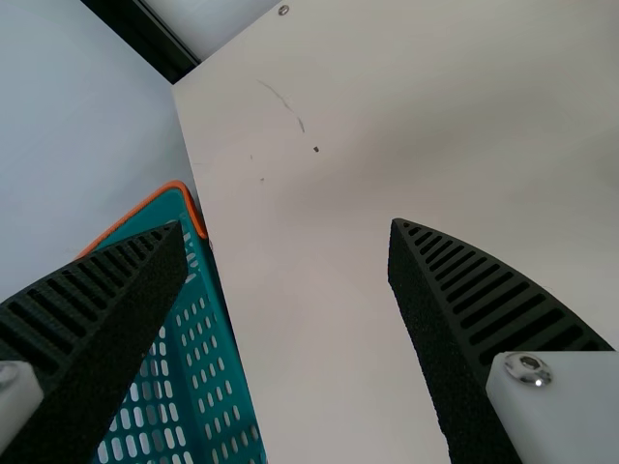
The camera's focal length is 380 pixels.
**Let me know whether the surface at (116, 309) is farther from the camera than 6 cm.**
yes

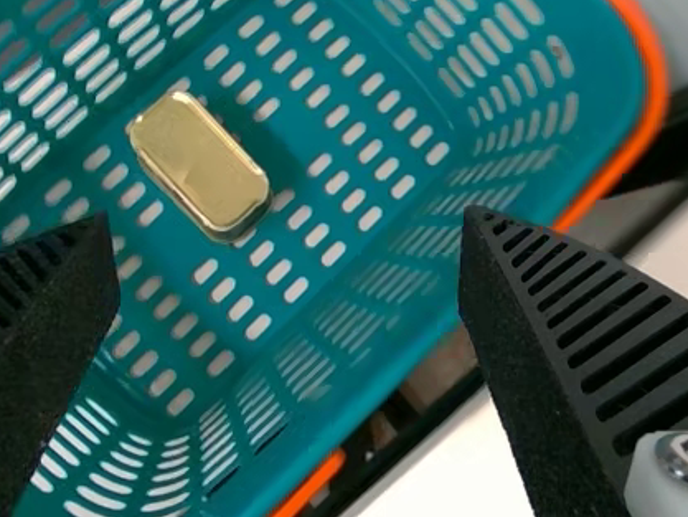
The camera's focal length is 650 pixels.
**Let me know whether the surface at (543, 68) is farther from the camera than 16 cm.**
yes

